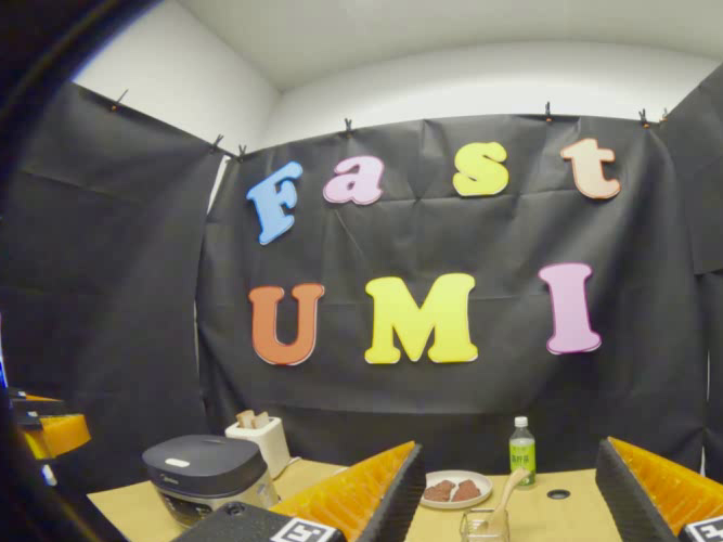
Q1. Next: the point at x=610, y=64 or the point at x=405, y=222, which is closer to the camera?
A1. point at x=405, y=222

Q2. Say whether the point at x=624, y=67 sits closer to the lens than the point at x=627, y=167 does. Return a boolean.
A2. False

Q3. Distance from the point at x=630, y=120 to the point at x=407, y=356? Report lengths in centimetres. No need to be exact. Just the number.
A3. 130

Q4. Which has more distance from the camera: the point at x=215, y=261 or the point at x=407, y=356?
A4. point at x=215, y=261

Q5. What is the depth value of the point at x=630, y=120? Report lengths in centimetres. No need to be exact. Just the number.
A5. 96

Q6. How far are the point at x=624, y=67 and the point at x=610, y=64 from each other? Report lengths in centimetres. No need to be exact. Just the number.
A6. 9

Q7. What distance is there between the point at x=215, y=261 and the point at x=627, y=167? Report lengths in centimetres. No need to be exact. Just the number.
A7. 157

